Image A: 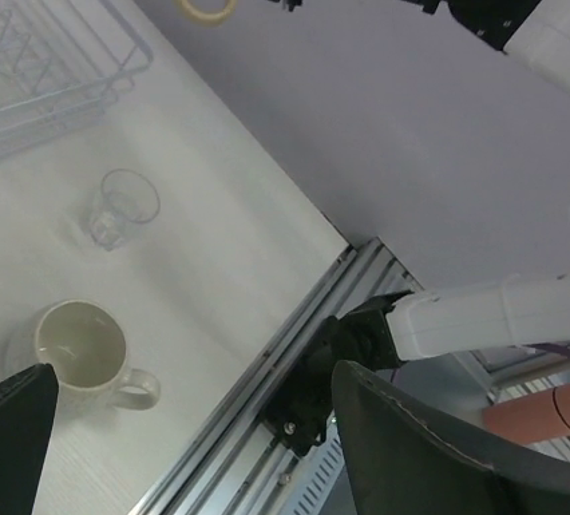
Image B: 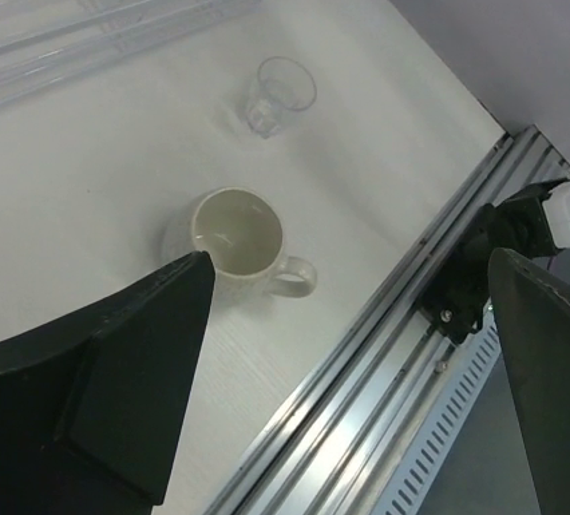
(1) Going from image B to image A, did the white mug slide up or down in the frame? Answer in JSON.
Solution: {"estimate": "down"}
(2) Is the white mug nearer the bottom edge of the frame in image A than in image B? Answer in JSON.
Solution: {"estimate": "yes"}
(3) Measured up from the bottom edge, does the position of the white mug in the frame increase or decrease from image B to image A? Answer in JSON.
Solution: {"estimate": "decrease"}
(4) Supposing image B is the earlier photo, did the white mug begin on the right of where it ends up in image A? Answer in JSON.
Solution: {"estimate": "yes"}
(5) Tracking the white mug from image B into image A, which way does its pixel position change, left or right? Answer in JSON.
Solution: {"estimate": "left"}
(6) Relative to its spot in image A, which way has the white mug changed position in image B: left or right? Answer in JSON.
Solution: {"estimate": "right"}
